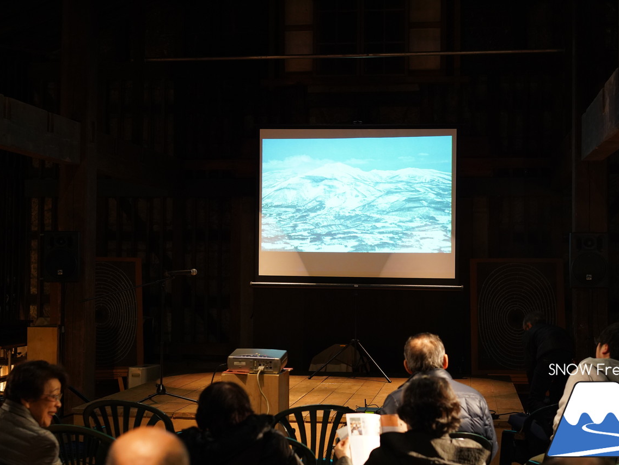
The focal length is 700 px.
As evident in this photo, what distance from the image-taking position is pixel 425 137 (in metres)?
7.28

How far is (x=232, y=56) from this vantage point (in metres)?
7.85

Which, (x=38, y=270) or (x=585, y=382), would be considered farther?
(x=38, y=270)

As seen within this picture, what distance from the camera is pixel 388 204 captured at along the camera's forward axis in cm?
733

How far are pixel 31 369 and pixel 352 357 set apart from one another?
5.27 meters

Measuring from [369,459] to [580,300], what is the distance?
15.1 ft

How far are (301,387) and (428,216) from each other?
218 centimetres

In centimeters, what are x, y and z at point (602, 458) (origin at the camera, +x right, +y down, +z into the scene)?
(124, 95, 295)

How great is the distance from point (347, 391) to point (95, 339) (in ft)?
7.89

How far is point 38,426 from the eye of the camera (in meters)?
2.94

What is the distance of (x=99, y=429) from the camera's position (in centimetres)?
378

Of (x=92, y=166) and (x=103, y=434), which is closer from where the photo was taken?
(x=103, y=434)

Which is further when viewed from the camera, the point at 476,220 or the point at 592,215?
the point at 476,220

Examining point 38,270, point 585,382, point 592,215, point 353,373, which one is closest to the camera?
point 585,382

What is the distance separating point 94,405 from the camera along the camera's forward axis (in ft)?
11.8

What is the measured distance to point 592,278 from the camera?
620cm

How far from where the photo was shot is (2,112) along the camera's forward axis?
17.1ft

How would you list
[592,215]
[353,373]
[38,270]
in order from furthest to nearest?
[38,270], [353,373], [592,215]

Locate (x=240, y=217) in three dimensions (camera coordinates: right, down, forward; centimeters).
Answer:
(-90, -20, 916)

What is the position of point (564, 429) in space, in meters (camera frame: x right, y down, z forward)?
(0.99, 0.76, 2.71)

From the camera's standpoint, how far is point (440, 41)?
27.1 ft

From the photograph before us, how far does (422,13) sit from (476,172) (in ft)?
6.60

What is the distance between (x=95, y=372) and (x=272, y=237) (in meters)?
2.39
